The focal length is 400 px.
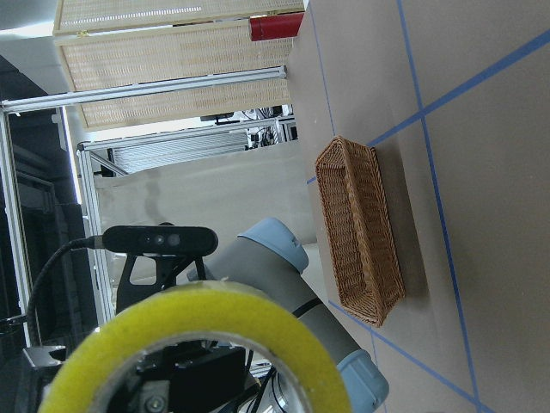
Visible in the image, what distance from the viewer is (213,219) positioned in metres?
1.86

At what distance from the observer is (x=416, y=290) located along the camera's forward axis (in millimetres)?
649

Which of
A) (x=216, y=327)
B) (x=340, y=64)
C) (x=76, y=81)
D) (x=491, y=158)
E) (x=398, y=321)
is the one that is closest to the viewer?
(x=216, y=327)

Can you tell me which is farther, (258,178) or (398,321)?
(258,178)

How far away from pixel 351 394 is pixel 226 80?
111.3 centimetres

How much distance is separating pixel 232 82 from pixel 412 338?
96.7cm

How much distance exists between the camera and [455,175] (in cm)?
49.0

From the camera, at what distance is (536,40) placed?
1.105 ft

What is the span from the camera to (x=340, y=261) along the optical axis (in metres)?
0.87

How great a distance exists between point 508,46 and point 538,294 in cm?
24.0

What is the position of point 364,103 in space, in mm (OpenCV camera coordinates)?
(165, -187, 731)

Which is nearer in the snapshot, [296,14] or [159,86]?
[296,14]

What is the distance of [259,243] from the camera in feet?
1.40

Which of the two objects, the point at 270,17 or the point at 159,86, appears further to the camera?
the point at 159,86

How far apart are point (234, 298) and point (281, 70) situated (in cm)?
126.0

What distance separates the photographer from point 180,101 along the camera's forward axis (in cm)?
181.0

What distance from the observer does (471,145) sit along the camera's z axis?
448mm

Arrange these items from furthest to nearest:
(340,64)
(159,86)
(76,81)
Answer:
(76,81), (159,86), (340,64)

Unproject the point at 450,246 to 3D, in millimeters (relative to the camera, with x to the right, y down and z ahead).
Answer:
(233, 55, 526)

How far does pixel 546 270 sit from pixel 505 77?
0.19 m

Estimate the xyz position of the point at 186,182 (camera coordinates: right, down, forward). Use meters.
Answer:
(-0.416, -0.105, 1.868)

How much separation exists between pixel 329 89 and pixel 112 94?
2.424 feet

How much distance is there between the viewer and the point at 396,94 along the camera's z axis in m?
0.60
